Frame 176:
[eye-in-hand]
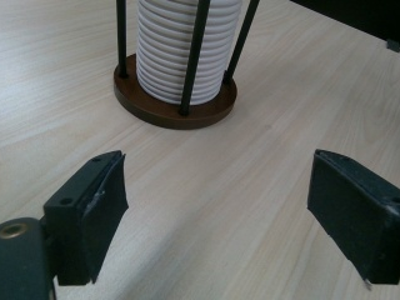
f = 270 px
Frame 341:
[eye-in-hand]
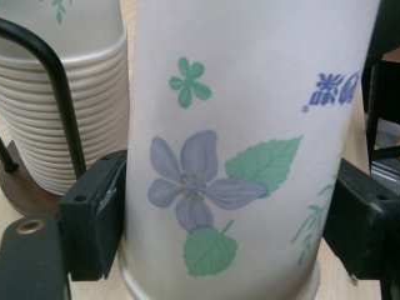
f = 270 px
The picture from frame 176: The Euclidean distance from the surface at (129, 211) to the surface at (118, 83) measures 113 mm.
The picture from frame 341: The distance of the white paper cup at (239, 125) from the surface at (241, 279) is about 34 mm.
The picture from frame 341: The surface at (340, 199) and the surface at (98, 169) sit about 66 mm from each other.
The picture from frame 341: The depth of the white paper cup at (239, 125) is 51 mm.
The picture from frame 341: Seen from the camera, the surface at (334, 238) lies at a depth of 75 mm.
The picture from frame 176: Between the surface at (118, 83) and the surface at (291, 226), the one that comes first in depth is the surface at (291, 226).
